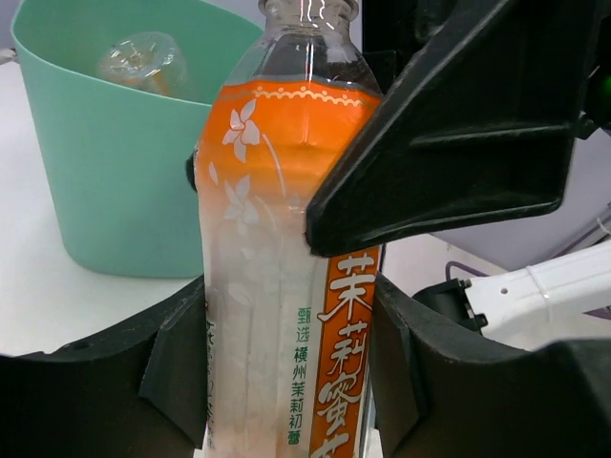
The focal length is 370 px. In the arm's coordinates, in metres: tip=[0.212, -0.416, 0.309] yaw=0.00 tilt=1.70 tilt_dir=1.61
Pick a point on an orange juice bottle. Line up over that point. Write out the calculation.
Orange juice bottle: pixel (289, 310)
Where the gripper would land: (293, 275)
Error right in the image ≈ -0.008 m
Error up in the image ≈ -0.036 m
Image right, in the arm's axes = (cos(yaw), sin(yaw)) = (cos(0.00), sin(0.00)) = (1.000, 0.000)
Image up, in the arm's axes = (-sin(yaw), cos(yaw)) = (0.000, 1.000)
Move = error right · image right + error up · image up = -0.008 · (1.000, 0.000) + (-0.036) · (0.000, 1.000) = (-0.008, -0.036) m
Goal = tip + move = (0.212, -0.416) + (-0.008, -0.036) = (0.204, -0.452) m
Distance to move = √((-0.008)² + (-0.036)²) = 0.037 m
Lined up to begin with (within 0.02 m)? 0.037 ≥ 0.02, so no
